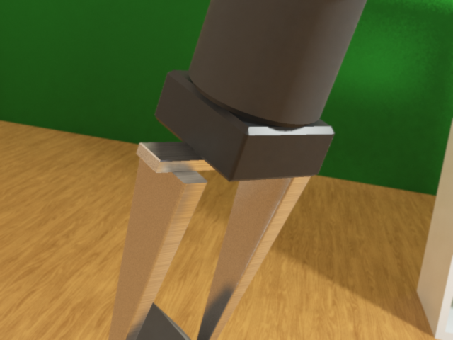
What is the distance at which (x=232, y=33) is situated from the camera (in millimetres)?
314

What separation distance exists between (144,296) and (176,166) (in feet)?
0.22

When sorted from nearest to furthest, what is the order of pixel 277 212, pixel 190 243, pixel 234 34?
pixel 234 34, pixel 277 212, pixel 190 243

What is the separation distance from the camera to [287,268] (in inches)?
74.30

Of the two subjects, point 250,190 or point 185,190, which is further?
point 250,190

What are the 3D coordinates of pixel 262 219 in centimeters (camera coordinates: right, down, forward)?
(1.8, 2.4, 38.5)

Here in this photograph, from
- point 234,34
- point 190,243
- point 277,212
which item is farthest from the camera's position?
point 190,243

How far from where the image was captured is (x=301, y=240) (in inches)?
85.03

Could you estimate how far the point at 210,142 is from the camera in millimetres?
330

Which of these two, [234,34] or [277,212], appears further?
[277,212]

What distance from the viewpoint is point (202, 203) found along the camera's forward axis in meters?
2.40

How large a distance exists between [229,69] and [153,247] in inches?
3.36

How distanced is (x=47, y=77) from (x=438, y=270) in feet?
6.68

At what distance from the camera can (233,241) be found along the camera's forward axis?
40.1 centimetres

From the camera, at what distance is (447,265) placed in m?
1.58

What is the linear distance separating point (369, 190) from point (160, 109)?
2.73 m

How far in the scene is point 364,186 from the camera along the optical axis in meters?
3.09

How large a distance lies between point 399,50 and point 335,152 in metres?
0.46

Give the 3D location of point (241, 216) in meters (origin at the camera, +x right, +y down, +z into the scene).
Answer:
(0.007, 0.023, 0.396)

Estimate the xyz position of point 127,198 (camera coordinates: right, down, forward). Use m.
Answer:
(-0.286, 0.083, 2.318)

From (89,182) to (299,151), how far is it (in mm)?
2152

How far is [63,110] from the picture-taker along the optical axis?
10.645 ft
